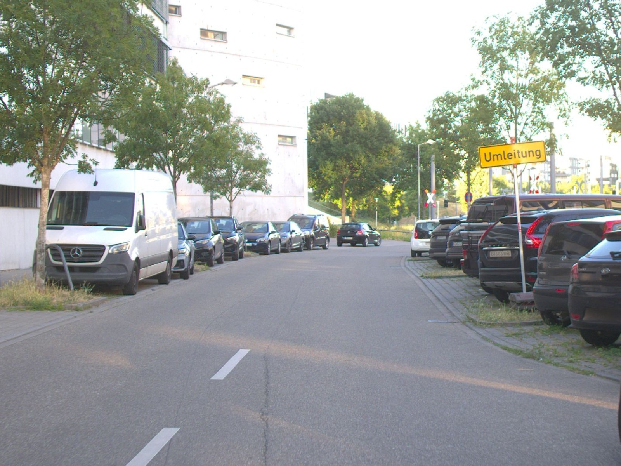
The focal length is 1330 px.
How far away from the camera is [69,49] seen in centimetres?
2434

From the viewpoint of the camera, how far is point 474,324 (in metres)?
20.4

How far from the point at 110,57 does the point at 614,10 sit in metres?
8.24

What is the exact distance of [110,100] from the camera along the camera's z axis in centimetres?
2195

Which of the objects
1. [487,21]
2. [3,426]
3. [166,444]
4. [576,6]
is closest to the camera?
[166,444]

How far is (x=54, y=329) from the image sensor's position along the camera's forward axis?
18643 mm

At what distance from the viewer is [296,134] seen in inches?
3021

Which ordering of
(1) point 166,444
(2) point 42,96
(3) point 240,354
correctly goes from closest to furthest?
(1) point 166,444 → (3) point 240,354 → (2) point 42,96

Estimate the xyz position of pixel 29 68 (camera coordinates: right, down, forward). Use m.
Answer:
(-4.67, -2.71, 22.15)

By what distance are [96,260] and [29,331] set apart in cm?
777

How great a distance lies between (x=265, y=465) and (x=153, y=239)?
62.0 ft

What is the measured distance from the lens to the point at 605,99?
2124 cm

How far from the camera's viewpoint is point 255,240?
187ft

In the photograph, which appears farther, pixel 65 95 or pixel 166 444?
pixel 65 95

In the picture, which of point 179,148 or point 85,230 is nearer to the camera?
point 85,230

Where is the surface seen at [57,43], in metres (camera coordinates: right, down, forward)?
(-4.20, -3.13, 22.14)

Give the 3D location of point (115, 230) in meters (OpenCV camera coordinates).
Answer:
(-3.82, -0.05, 26.16)

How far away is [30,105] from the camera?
24.6 metres

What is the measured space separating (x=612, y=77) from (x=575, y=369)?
879 cm

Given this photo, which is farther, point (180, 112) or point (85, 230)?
point (180, 112)

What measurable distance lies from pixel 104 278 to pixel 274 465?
1770 centimetres

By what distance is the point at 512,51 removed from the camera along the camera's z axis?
35896 millimetres

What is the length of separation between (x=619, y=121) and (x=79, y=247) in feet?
34.9
